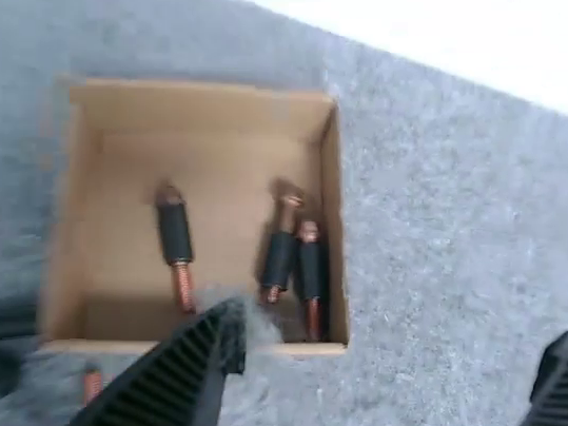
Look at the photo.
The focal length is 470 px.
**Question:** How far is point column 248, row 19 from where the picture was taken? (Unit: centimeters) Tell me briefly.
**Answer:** The distance between the lens and point column 248, row 19 is 35.8 centimetres.

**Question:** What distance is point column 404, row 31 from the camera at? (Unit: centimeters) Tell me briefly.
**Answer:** From where the picture was taken, point column 404, row 31 is about 35.1 centimetres away.

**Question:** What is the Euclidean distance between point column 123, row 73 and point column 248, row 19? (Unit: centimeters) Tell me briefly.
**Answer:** From point column 123, row 73 to point column 248, row 19 it is 10.0 centimetres.

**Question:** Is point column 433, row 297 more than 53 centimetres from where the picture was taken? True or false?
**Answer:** false

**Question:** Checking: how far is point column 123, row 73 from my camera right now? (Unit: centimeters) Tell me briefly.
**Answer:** Along the camera's viewing axis, point column 123, row 73 is 33.2 centimetres out.

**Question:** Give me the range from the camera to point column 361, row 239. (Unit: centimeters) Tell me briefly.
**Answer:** The range from the camera to point column 361, row 239 is 31.7 centimetres.

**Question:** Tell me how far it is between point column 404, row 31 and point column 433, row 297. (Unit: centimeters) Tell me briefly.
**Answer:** Taking depth into account, point column 404, row 31 and point column 433, row 297 are 19.3 centimetres apart.

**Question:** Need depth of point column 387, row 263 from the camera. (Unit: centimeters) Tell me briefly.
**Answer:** The estimated depth of point column 387, row 263 from the camera is 31.4 centimetres.

